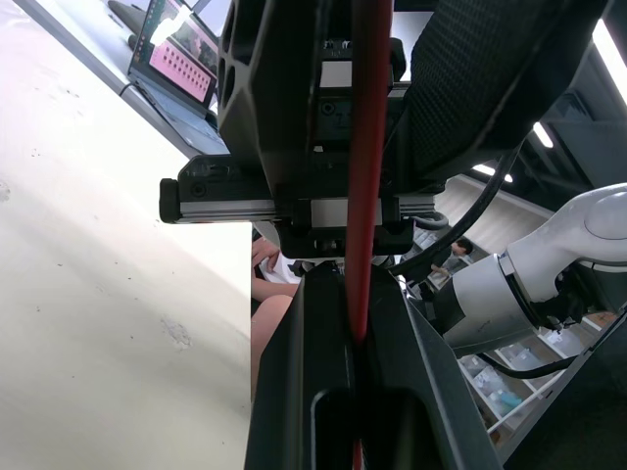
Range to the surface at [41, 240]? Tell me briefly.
The scene depth at the surface at [41, 240] is 221 millimeters.
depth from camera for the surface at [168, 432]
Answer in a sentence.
The image puts the surface at [168, 432] at a depth of 192 millimeters.
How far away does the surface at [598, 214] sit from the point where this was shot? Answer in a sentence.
Measured from the camera, the surface at [598, 214] is 227 millimeters away.
